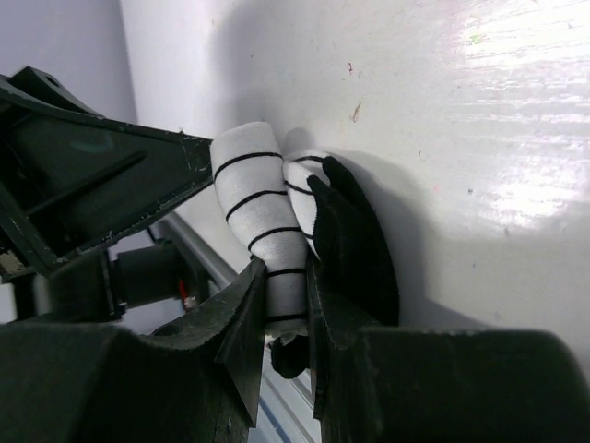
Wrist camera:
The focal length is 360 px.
The sock at pixel (251, 189) sits 134 mm from the camera.
Seen from the camera, the table at pixel (461, 129) lies at a depth of 81 mm.
Seen from the camera, pixel (567, 87) lies at a depth of 62 mm.
The depth at pixel (358, 185) is 113 mm.
The distance from the sock at pixel (251, 189) to the table at pixel (461, 129) is 77 mm.
